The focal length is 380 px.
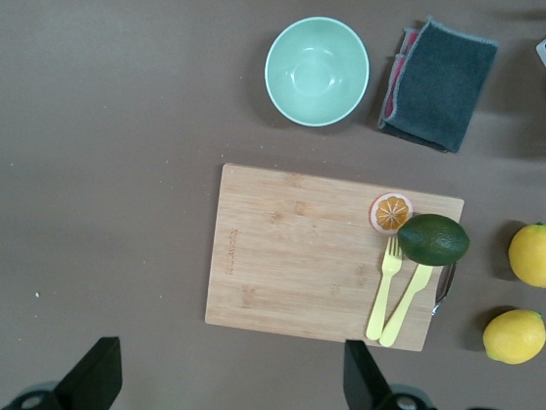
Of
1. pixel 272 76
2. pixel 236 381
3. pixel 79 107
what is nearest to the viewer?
pixel 272 76

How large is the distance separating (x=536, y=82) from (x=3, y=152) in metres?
0.718

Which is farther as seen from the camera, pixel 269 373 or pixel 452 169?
pixel 269 373

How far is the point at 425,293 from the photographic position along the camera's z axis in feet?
1.804

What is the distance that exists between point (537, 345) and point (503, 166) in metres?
0.248

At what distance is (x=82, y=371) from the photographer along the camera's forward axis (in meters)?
0.119

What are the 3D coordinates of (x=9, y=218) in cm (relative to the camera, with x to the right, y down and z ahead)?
(-38.1, 1.9, 53.2)

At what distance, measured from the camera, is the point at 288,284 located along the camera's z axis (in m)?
0.544

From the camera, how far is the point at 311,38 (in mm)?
456

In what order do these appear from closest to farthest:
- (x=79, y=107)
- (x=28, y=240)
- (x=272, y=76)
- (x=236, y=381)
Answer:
(x=272, y=76) < (x=79, y=107) < (x=28, y=240) < (x=236, y=381)

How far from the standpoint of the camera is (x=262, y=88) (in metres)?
0.496

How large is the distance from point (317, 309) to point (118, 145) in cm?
36.3

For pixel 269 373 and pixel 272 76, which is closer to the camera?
pixel 272 76

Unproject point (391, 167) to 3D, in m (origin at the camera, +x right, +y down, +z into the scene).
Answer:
(0.161, -0.051, 0.520)

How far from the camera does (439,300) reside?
0.559 meters

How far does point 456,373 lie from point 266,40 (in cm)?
56.6

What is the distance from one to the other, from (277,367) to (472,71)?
0.497 m

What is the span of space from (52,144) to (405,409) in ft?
1.796

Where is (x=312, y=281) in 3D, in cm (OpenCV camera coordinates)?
(5.6, 11.0, 54.4)

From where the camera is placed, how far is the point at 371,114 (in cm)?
50.5

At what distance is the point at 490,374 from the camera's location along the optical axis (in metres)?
0.593

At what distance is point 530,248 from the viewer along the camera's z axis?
1.639ft

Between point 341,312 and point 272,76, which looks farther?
point 341,312
